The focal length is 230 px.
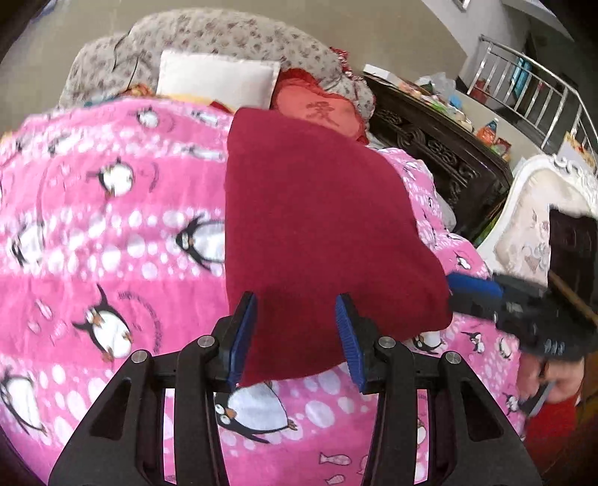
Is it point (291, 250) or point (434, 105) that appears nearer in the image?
point (291, 250)

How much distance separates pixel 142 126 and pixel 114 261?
0.187 metres

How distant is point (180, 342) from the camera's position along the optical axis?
13.7 cm

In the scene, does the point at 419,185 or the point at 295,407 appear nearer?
the point at 295,407

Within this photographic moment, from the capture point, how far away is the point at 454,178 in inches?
33.14

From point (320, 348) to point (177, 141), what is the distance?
0.285m

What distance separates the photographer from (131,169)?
0.546 ft

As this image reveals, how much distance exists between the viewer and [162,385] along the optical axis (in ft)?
0.204

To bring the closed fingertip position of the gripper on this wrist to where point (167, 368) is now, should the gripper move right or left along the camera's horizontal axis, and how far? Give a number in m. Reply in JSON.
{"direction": "left", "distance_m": 0.046}

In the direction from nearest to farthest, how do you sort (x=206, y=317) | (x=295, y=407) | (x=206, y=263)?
(x=295, y=407), (x=206, y=317), (x=206, y=263)

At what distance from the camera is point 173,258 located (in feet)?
0.547

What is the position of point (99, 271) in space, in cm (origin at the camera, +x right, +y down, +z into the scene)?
(-15.6, 2.1, 13.3)

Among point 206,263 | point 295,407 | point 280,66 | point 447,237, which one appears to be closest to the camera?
point 295,407

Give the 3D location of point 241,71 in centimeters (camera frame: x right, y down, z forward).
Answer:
(-17.4, -55.2, 56.9)

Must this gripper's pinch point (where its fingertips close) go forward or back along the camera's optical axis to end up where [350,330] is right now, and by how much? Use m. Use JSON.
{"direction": "back", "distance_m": 0.042}

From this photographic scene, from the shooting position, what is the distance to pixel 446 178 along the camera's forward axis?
87.6 cm

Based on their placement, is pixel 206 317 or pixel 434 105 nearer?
pixel 206 317

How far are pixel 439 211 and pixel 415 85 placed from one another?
1.011 metres

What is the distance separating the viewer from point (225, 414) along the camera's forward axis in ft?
0.384

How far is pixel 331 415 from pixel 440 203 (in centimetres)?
81.9

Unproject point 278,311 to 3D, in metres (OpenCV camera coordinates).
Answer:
(-0.010, 0.039, 0.132)

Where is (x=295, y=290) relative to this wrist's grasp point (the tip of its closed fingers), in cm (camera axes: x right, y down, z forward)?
(0.0, -0.8, 0.4)

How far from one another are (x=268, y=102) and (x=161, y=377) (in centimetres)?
81.4

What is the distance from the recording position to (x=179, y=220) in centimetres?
17.7

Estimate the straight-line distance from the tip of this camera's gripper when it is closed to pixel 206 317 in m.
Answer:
0.074

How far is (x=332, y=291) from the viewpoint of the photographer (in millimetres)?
137

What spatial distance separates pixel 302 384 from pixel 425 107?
4.071ft
